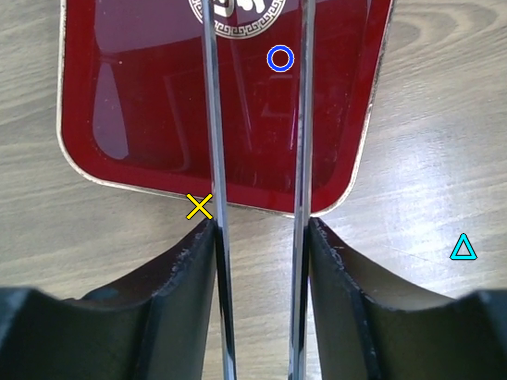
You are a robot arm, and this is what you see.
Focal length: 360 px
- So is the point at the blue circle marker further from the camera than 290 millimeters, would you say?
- No.
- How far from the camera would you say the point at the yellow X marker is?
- The distance between the lens and the point at the yellow X marker is 229 millimeters.
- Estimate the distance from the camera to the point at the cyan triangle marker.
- The camera sees the point at the cyan triangle marker at a depth of 223 millimeters.
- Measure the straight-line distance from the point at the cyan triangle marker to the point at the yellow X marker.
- Taking depth into account, the point at the cyan triangle marker and the point at the yellow X marker are 169 millimeters apart.
